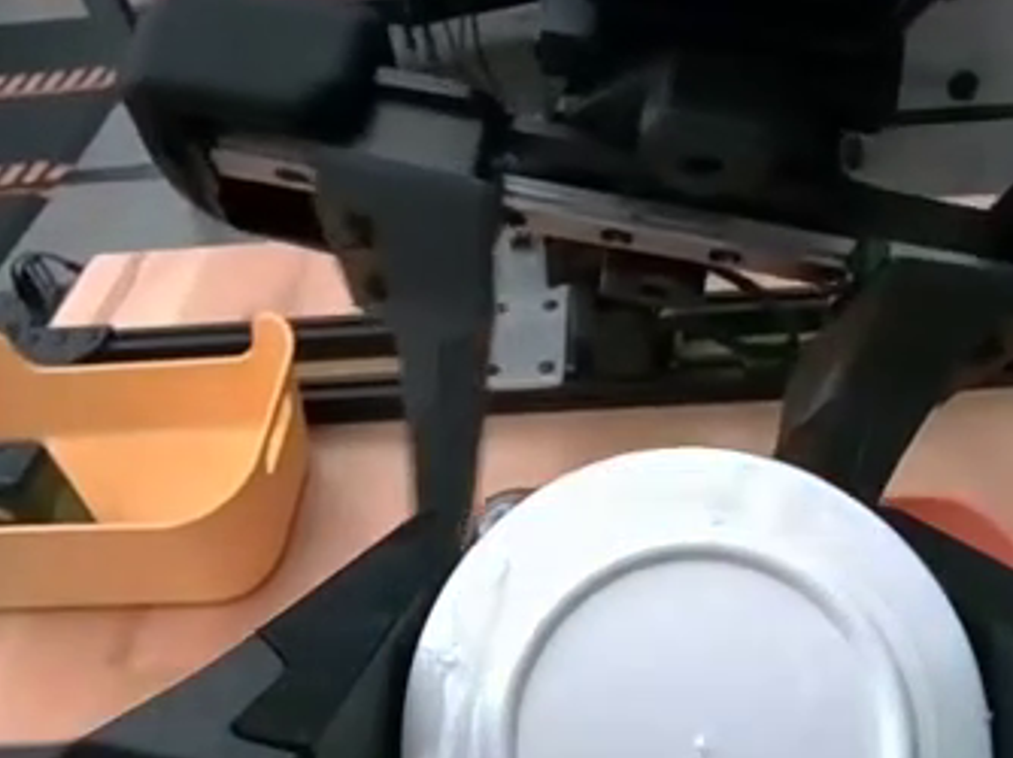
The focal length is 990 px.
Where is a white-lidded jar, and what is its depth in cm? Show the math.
Pixel: (696, 726)
Edge pixels: (407, 691), (984, 691)
Size in pixels = 984 - 407 = 577 px
True size ≈ 4.6 cm
Distance = focal length × true size / size in pixels = 990 × 4.6 / 577 = 7.9 cm
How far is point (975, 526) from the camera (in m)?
0.374
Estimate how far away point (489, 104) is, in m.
0.165
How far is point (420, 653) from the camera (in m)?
0.080
